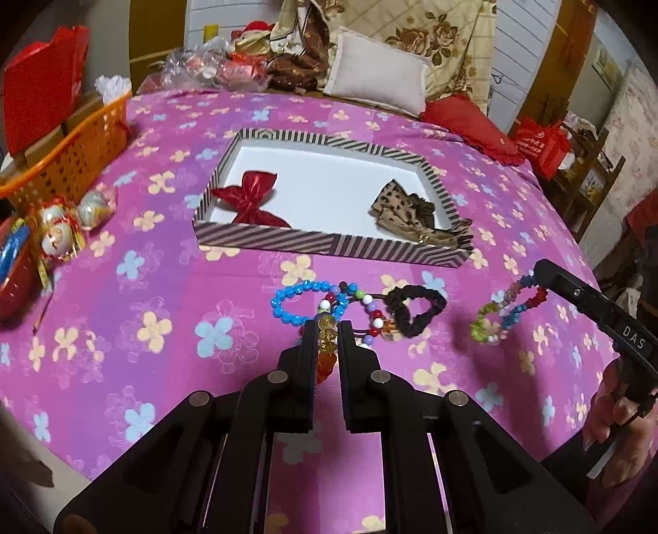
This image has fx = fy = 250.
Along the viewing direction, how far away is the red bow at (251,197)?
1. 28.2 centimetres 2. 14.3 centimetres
1
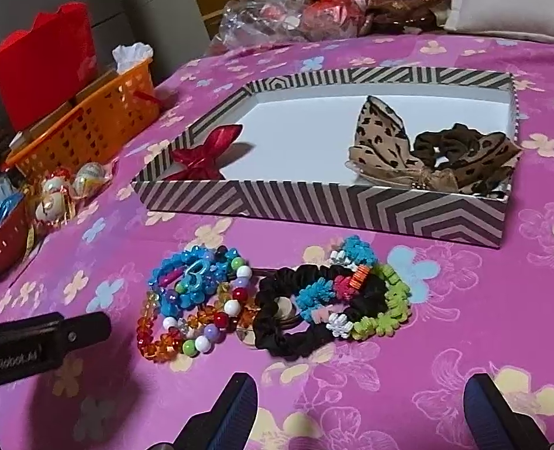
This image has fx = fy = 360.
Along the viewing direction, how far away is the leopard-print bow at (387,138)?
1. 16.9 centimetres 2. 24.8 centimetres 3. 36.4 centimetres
2
